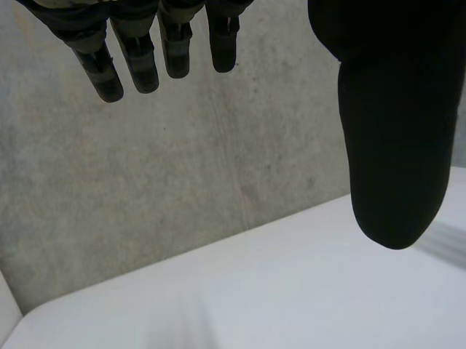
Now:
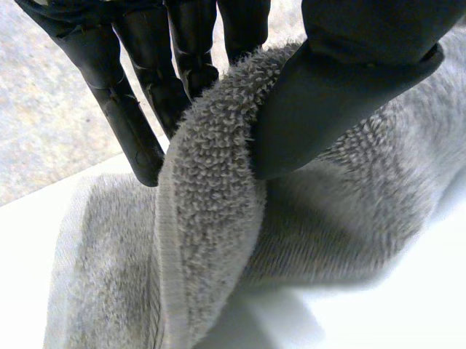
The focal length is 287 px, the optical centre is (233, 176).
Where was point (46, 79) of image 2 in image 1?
[135, 186]
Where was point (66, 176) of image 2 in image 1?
[134, 268]
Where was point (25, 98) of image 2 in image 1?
[115, 201]
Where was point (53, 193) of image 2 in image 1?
[123, 291]
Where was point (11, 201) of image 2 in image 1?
[86, 285]
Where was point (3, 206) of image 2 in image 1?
[79, 292]
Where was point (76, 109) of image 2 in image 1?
[154, 211]
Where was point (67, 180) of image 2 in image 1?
[135, 274]
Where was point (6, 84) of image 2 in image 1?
[103, 190]
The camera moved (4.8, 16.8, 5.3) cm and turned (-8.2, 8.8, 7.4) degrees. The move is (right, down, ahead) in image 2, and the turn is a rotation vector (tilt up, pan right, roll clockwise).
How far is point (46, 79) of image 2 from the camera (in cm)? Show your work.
Same point in image 1: (135, 186)
Lens distortion: small
With the camera's turn undone = (135, 186) rotated by (8.2, -8.8, -7.4) degrees = (82, 161)
Disparity in y = 161 − 79 = 82 px
Pixels from centre = 161 − 176 = -15 px
Depth = (focal length × move down − pixels from centre × move ahead) ÷ disparity = (287 × 16.8 − (-15) × 5.3) ÷ 82 = (4821.6 − (-79.5)) ÷ 82 = 4901.1 ÷ 82 = 59.8 cm
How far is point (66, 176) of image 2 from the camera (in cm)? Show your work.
Same point in image 1: (134, 268)
Lens distortion: small
With the camera's turn undone = (134, 268) rotated by (8.2, -8.8, -7.4) degrees = (97, 244)
Disparity in y = 244 − 176 = 68 px
Pixels from centre = 244 − 176 = 68 px
Depth = (focal length × move down − pixels from centre × move ahead) ÷ disparity = (287 × 16.8 − 68 × 5.3) ÷ 68 = (4821.6 − 360.4) ÷ 68 = 4461.2 ÷ 68 = 65.6 cm
